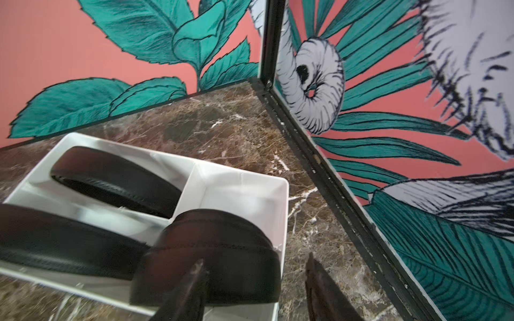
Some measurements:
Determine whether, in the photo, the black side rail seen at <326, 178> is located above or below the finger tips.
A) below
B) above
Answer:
B
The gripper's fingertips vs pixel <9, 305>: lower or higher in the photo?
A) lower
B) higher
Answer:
B
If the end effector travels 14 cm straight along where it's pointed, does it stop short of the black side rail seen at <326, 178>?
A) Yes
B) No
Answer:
A
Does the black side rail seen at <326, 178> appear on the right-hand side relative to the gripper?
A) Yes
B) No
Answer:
A
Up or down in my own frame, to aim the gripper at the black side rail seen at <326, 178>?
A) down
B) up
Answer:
A
